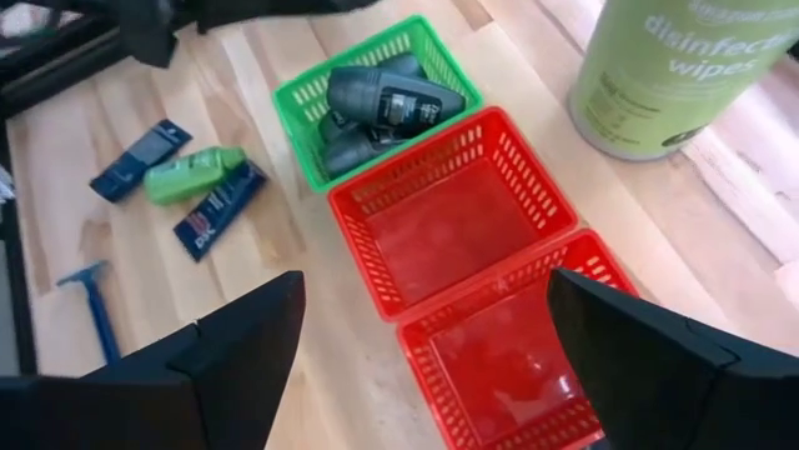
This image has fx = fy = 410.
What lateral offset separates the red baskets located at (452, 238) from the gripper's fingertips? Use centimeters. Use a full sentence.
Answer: The left-right offset of the red baskets located at (452, 238) with respect to the end effector is 3.6 cm to the right.
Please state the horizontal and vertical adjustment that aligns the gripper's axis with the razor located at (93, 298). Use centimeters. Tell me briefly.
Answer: Move 29.6 cm to the left and 14.3 cm down.
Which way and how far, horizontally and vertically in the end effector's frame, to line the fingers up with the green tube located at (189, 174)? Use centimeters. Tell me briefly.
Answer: You'd move 20.8 cm to the left and 3.6 cm down.
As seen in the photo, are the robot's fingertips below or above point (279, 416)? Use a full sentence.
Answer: In the photo, the robot's fingertips are above point (279, 416).
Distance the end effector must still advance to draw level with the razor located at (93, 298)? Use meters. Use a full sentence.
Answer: Along where the gripper points, the separation between its tips and the razor located at (93, 298) is 0.234 m.
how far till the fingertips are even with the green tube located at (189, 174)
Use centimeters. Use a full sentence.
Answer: The forward distance from the fingertips along the approach axis to the green tube located at (189, 174) is 28.0 cm.
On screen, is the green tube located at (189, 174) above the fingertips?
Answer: Yes.
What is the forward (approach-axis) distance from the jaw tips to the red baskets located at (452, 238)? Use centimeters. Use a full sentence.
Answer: Ignoring sideways offset, the red baskets located at (452, 238) is ahead of the fingertips along the gripper's axis by 22.4 cm.
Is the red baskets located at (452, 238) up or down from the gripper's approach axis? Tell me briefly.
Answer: You'd move down.
